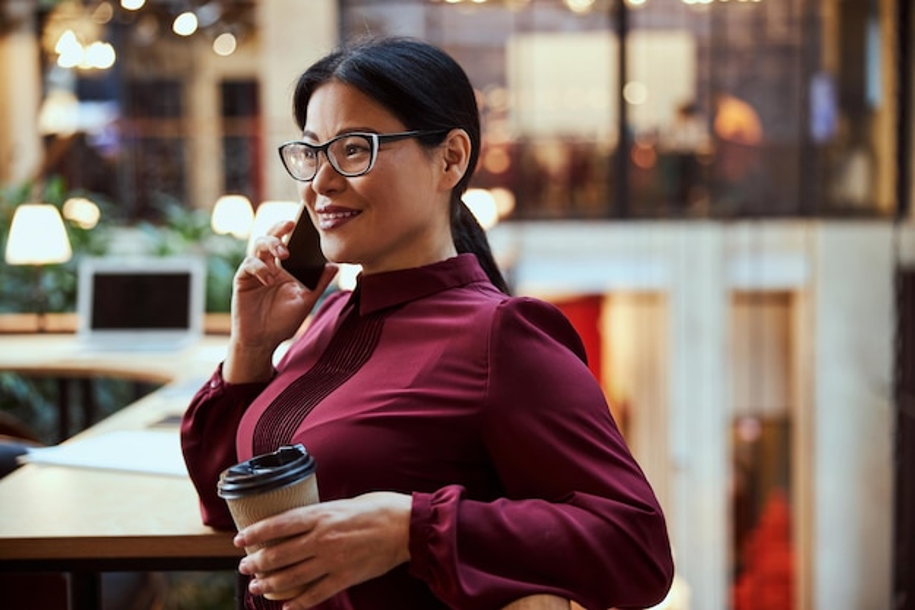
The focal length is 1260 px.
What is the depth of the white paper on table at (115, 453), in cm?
247.5
